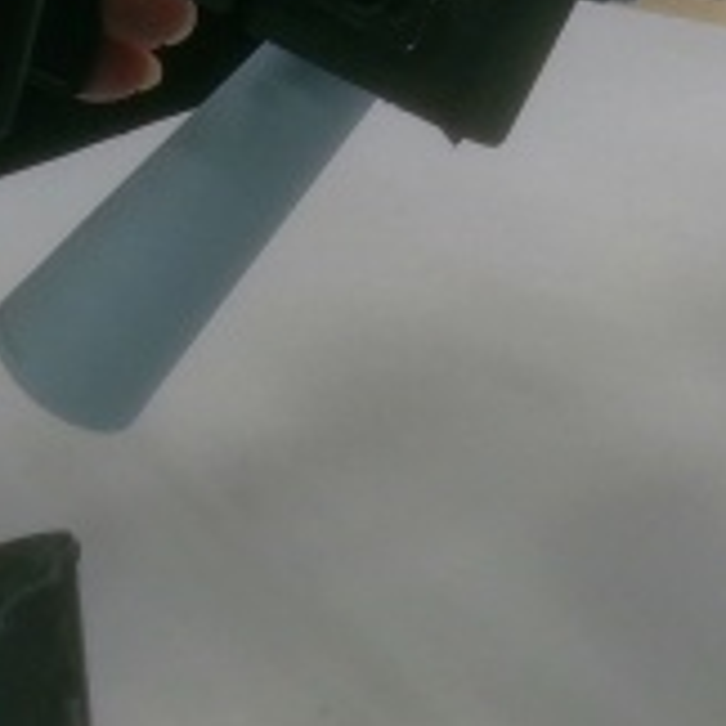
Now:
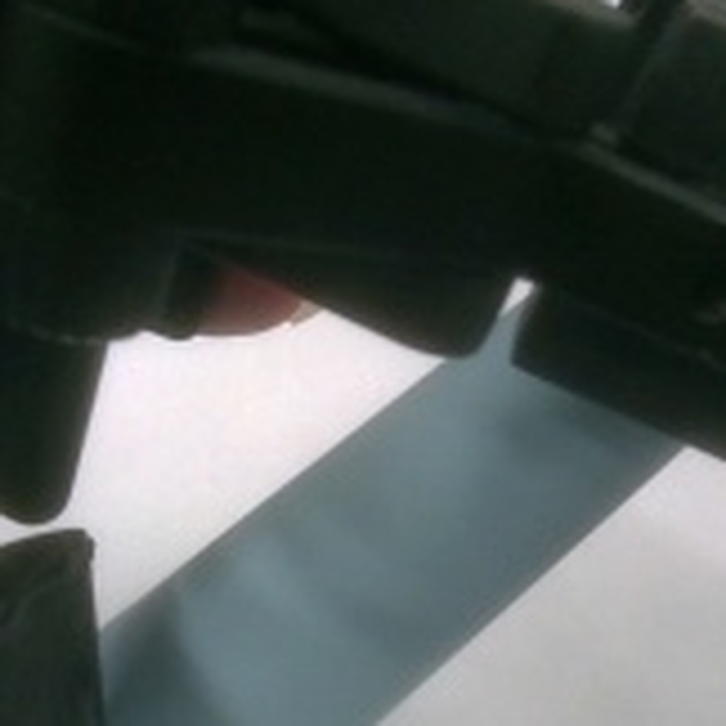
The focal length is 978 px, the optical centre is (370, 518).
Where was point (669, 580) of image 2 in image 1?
[487, 439]
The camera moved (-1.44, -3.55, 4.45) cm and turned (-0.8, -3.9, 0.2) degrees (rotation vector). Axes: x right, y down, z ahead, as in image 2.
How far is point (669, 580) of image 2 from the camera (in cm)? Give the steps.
Same point in image 1: (487, 439)
Lens distortion: small
Corrected for the turn = (487, 439) rotated by (0.8, 3.9, -0.2) degrees = (555, 424)
Parallax in y = 424 - 580 = -156 px
Pixels from centre = 424 - 518 = -94 px
Depth = (focal length * move down - pixels from centre * move ahead) / parallax = (978 * (-3.55) - (-94) * 4.45) / (-156) = (-3471.9 - (-418.3)) / (-156) = -3053.6 / (-156) = 19.6 cm
